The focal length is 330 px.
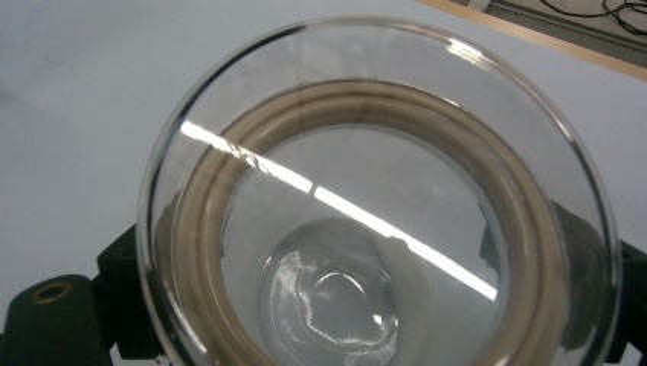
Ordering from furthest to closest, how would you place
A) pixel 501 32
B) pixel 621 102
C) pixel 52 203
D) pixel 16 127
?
pixel 501 32 > pixel 621 102 > pixel 16 127 > pixel 52 203

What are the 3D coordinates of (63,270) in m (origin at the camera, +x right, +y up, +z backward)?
(-0.122, -0.041, -0.154)

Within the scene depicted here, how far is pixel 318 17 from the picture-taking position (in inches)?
9.77

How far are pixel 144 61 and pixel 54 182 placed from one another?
0.315ft

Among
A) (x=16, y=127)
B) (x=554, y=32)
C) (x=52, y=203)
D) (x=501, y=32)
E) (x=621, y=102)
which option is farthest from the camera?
(x=554, y=32)

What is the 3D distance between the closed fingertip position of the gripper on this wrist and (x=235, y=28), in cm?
19.0

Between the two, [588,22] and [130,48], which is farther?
[588,22]

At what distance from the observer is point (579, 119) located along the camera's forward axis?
0.21 metres

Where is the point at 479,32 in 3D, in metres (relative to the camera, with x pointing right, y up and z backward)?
(0.117, 0.112, -0.246)

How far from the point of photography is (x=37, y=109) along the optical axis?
19.9 centimetres

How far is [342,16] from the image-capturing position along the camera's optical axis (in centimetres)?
24.9

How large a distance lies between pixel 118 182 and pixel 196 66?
93mm

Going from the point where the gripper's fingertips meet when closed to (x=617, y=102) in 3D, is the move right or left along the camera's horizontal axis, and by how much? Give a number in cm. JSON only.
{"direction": "right", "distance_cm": 18.3}

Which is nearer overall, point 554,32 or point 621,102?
point 621,102

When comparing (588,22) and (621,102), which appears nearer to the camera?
(621,102)

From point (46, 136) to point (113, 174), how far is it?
5.2cm

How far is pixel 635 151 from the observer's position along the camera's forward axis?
0.20 meters

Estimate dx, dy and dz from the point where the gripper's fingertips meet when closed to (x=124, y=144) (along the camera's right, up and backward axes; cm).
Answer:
(-12.3, 2.9, -7.7)

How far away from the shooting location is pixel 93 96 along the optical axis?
8.10 inches

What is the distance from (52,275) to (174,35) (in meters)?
0.17

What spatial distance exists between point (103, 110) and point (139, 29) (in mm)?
76

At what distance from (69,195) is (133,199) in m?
0.03

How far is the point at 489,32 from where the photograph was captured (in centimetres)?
24.6

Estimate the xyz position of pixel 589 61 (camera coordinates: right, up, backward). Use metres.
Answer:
(0.192, 0.087, -0.237)

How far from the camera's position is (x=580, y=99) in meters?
0.21

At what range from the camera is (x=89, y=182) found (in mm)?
177
